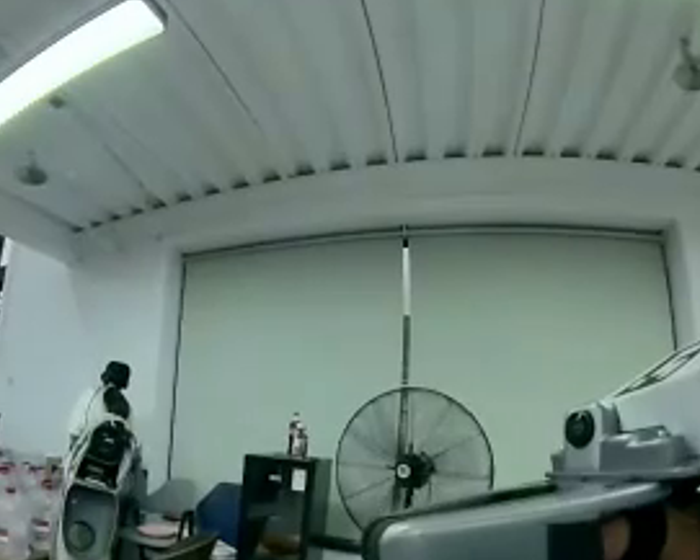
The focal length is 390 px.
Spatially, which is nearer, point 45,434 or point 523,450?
point 523,450

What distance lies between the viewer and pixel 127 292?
2.83 metres

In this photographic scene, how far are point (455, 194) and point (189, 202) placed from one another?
182.6 centimetres

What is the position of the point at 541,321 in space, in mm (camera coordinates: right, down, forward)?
(1148, 194, 2421)

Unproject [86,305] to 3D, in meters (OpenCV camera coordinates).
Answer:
(-2.204, 0.097, 2.900)

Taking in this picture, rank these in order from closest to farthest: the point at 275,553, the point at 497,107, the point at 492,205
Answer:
the point at 275,553
the point at 497,107
the point at 492,205

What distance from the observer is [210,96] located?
199.1cm

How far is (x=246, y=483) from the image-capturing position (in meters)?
1.66

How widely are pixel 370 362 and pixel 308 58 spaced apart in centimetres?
169.7

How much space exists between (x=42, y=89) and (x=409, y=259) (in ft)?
7.22

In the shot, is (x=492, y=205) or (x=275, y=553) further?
(x=492, y=205)

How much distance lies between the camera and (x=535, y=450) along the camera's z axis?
2.15 meters

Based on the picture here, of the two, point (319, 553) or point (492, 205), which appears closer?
point (319, 553)

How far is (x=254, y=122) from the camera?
2215mm

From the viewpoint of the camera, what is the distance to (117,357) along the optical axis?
264.6 cm

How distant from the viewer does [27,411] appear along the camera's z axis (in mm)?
2657

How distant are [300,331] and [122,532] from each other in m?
1.76

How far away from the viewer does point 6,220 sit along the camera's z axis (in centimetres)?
239.2

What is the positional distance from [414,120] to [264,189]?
1.07 metres

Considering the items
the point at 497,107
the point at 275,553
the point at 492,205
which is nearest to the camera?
the point at 275,553

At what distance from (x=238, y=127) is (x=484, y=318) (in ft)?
5.86

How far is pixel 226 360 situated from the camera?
8.809ft

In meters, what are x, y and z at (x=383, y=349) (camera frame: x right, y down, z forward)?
(0.218, 0.426, 2.523)
